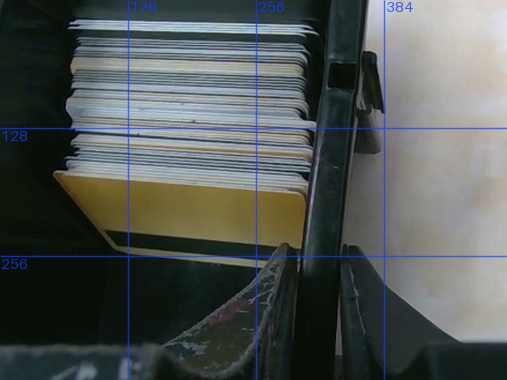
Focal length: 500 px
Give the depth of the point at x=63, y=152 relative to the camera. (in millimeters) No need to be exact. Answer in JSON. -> {"answer_mm": 189}
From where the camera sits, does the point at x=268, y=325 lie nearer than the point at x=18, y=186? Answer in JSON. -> {"answer": true}
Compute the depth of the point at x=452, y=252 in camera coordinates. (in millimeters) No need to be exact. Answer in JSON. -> {"answer_mm": 186}
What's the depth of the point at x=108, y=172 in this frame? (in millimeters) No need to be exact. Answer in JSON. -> {"answer_mm": 174}
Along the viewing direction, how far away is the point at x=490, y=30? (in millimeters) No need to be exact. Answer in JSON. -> {"answer_mm": 192}
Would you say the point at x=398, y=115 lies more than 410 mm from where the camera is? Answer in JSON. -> {"answer": false}
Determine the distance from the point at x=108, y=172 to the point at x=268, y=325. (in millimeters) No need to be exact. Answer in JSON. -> {"answer_mm": 103}
